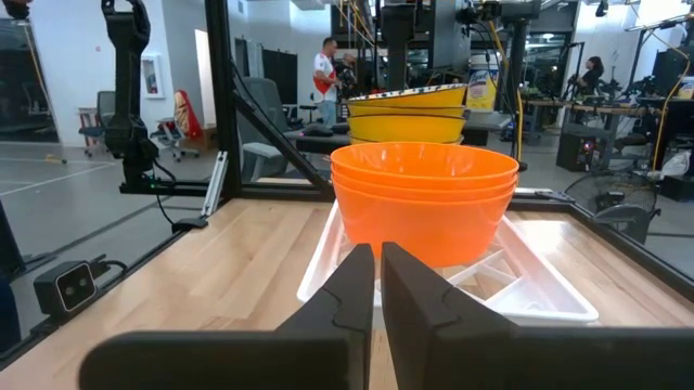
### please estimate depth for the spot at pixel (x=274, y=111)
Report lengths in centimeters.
207.6 cm.

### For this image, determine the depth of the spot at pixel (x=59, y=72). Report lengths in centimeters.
Roughly 487.6 cm from the viewpoint.

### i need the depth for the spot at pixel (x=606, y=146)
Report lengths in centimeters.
About 424.2 cm from the camera.

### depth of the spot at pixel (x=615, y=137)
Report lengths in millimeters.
4396 mm from the camera.

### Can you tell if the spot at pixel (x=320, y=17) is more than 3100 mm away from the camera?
Yes

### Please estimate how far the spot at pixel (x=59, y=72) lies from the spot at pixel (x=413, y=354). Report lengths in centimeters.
approx 650.8 cm

